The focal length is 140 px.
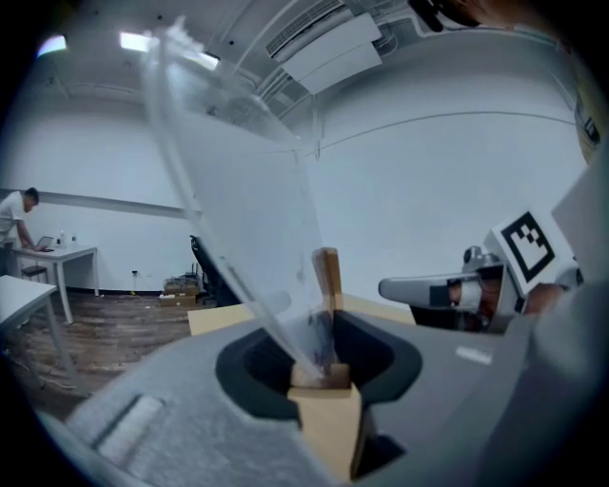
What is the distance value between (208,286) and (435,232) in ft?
7.657

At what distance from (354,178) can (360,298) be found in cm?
92.0

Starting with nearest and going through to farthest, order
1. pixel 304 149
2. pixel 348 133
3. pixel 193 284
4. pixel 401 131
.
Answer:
pixel 401 131 < pixel 348 133 < pixel 304 149 < pixel 193 284

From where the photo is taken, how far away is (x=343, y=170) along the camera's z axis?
113.0cm

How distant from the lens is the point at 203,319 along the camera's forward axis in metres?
0.492

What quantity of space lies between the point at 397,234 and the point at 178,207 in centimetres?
280.6

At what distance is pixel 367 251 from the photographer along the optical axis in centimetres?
95.9

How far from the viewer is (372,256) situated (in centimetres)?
93.3

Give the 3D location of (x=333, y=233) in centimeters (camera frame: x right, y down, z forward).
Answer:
(20.0, -6.7, 116.5)

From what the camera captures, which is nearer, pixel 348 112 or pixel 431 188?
pixel 431 188

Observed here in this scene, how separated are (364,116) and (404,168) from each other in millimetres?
685

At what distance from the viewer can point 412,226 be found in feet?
2.524

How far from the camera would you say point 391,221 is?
86.0 cm

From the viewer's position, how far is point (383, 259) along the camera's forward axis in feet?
2.898

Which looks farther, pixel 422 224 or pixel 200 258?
pixel 200 258

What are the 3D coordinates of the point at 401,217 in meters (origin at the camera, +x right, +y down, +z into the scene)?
(0.587, -0.155, 0.821)

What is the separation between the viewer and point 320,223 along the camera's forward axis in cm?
126.8

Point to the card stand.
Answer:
[328,276]
